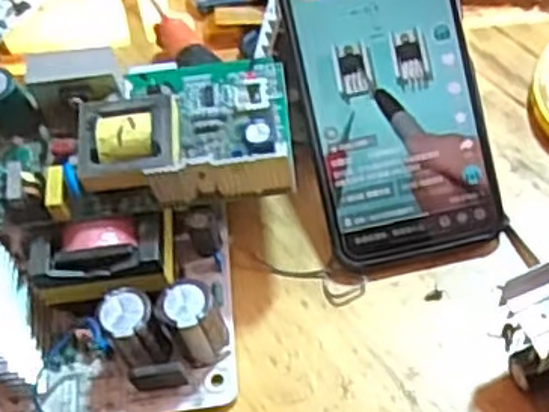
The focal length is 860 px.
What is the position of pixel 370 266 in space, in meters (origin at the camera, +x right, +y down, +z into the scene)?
(0.042, 0.027, 0.376)

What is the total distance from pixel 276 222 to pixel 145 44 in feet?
0.45

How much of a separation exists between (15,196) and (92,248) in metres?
0.04

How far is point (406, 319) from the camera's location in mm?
368

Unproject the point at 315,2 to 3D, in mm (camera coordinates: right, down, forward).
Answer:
(18, -88, 376)

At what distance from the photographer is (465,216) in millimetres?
373

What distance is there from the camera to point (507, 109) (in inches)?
16.44

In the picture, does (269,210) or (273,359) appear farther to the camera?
(269,210)

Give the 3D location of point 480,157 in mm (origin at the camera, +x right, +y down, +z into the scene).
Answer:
(91, -21, 372)

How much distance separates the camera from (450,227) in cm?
37.4

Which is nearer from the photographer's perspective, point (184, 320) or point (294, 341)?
point (184, 320)

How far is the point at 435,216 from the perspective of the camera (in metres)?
0.37

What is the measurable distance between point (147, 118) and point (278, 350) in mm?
111

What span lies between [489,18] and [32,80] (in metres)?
0.23

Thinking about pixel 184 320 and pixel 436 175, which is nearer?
pixel 184 320

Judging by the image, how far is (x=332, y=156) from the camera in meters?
0.38

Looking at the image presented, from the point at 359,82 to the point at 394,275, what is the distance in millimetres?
86

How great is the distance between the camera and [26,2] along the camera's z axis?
446 mm

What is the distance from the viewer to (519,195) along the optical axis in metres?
0.39

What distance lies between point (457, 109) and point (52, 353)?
0.20 metres

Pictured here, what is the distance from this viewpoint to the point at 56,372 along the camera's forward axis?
37.1 cm
